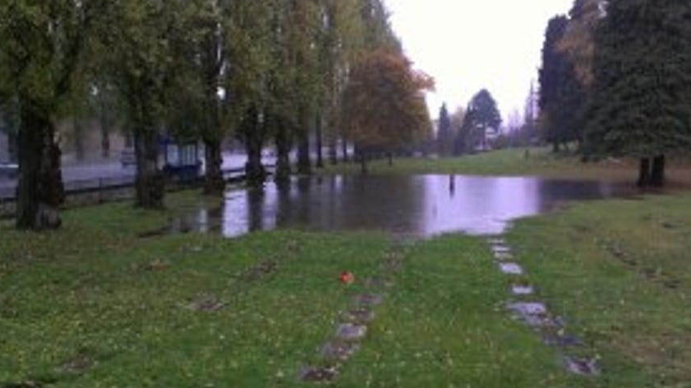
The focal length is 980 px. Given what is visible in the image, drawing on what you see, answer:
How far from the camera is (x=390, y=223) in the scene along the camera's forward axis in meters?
30.7

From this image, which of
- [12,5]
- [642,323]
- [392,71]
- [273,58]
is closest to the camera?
[642,323]

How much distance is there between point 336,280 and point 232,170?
148 ft

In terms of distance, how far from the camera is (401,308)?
1469 centimetres

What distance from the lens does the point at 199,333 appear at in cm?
1223

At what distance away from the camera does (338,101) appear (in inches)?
2731

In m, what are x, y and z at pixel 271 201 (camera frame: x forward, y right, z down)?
(40.91, -3.07, 0.32)

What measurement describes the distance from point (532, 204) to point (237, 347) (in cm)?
2945

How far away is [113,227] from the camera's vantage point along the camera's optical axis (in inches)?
1101

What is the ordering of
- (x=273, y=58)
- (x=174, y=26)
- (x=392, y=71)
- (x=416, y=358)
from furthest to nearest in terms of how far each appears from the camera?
(x=392, y=71), (x=273, y=58), (x=174, y=26), (x=416, y=358)

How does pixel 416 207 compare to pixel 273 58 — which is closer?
pixel 416 207

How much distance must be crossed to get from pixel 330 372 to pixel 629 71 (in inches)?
1664

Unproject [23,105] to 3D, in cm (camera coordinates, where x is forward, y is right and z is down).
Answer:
(2345, -763, -209)

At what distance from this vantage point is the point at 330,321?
13272 millimetres

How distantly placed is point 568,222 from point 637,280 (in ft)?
43.1

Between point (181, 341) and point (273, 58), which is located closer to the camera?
point (181, 341)

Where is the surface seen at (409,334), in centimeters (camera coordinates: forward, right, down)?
(1237, 81, 176)

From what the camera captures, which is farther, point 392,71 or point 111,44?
point 392,71

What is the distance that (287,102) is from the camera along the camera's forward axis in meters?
48.6

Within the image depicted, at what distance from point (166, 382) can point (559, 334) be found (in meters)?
5.63

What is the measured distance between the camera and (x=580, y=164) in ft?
240

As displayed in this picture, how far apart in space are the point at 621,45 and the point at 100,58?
3254 centimetres

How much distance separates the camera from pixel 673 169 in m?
61.0
